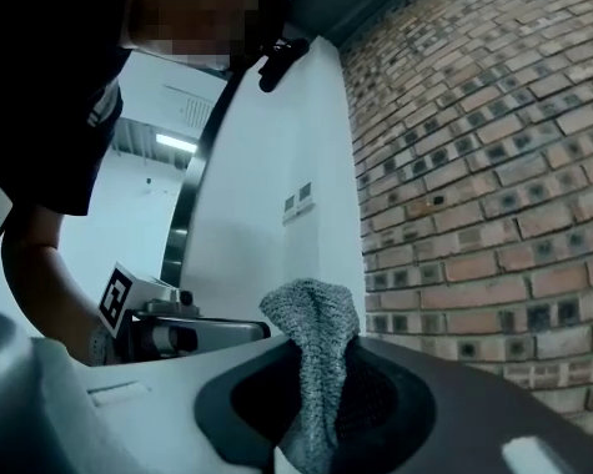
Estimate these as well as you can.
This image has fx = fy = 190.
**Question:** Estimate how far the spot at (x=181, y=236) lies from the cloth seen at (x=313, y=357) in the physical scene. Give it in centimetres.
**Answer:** My estimate is 52.3 centimetres.

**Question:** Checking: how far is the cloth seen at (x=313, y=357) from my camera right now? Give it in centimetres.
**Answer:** Maybe 8.4 centimetres.

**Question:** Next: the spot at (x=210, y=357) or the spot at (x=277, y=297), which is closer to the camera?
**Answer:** the spot at (x=210, y=357)

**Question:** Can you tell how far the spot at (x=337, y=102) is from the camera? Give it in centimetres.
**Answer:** Approximately 79.4 centimetres.

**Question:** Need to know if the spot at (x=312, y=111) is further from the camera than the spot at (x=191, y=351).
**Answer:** yes

